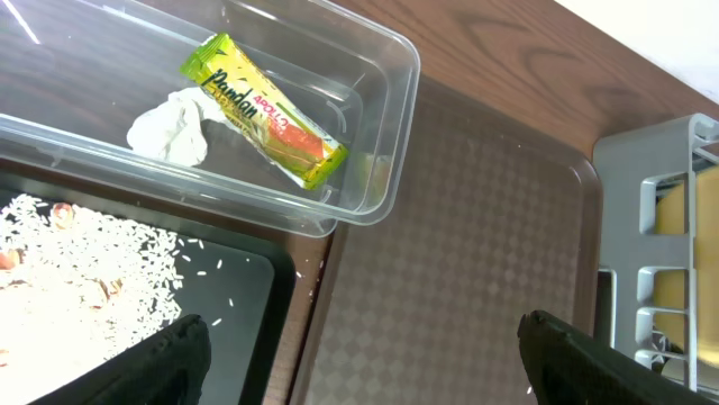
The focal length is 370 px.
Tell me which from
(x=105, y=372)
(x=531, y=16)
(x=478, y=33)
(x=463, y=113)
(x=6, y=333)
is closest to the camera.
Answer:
(x=105, y=372)

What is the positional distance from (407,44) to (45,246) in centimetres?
27.9

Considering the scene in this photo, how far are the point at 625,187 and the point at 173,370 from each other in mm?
471

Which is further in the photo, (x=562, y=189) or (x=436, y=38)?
(x=562, y=189)

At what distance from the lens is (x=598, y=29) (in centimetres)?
49.5

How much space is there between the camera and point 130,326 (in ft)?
0.828

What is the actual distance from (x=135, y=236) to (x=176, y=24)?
17.2 centimetres

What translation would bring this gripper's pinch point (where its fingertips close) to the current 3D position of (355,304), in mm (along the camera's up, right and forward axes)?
(-53, -5, 218)

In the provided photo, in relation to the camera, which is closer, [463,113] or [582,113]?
[463,113]

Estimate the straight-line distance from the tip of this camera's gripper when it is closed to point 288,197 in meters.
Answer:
0.127

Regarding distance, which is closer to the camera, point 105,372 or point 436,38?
point 105,372

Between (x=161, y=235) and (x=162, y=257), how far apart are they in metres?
0.016

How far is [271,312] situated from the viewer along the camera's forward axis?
0.288m

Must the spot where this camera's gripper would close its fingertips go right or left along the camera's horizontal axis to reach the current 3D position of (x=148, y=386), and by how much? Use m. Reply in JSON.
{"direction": "left", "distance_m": 0.040}

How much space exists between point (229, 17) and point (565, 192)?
0.390 meters

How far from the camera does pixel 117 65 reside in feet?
0.907

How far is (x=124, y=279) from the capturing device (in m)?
0.255

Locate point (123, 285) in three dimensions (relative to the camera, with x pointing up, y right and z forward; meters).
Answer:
(-0.058, -0.169, 0.254)

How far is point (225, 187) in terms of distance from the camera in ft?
0.650

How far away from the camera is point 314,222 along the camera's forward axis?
30.7 cm

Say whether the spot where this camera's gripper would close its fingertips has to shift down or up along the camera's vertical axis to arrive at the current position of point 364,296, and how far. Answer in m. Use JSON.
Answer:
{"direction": "down", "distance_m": 0.047}

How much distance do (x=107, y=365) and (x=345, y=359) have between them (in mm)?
259

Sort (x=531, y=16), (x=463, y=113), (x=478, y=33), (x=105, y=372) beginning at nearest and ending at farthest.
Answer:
(x=105, y=372)
(x=463, y=113)
(x=478, y=33)
(x=531, y=16)

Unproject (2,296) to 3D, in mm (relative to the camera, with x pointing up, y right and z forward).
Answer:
(-59, -230, 231)

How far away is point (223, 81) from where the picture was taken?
271 millimetres

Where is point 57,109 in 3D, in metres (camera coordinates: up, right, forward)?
(0.067, -0.219, 0.259)

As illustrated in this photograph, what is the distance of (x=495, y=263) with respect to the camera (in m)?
0.373
